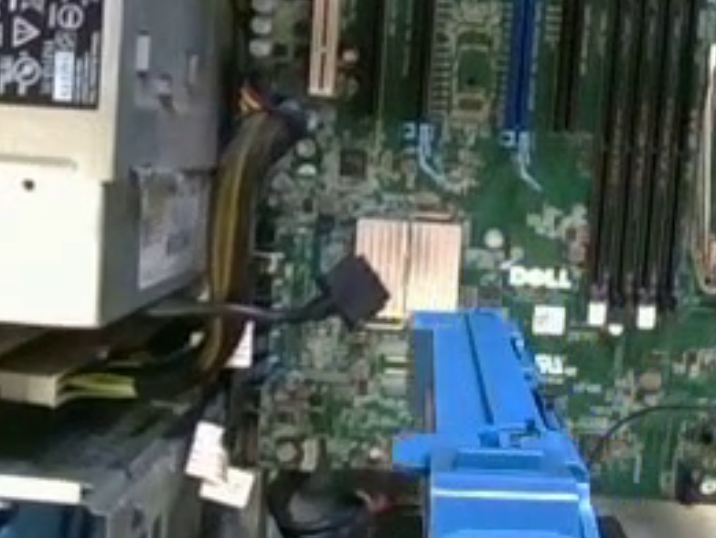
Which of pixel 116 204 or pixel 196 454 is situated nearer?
pixel 116 204

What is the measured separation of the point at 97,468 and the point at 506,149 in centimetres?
21.0

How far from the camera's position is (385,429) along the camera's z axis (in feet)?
1.559

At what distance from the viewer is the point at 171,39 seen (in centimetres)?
37.2

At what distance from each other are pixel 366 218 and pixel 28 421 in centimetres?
15.9

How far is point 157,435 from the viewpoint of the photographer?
402 mm

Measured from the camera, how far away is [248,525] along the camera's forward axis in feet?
1.576

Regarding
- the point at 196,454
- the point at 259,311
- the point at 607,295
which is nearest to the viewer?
the point at 259,311

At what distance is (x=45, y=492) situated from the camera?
342mm

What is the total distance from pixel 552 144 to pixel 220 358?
16.7cm

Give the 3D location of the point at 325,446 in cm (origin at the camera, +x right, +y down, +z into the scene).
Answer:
(-1.4, 7.8, 47.8)

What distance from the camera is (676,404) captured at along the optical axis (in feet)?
1.514

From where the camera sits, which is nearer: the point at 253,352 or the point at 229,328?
the point at 229,328

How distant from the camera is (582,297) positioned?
462mm

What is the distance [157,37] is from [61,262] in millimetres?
83

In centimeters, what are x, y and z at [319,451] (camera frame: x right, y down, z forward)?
(-1.6, 8.0, 47.6)

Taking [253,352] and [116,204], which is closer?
[116,204]

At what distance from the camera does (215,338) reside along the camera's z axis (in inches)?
15.65

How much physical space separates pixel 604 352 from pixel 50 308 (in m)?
0.242

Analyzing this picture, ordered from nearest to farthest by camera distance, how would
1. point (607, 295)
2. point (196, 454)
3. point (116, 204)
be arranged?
point (116, 204) → point (196, 454) → point (607, 295)

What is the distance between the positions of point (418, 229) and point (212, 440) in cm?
12.1

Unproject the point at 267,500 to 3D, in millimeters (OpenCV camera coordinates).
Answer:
(-39, 102, 479)

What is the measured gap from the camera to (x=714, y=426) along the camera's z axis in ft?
1.513
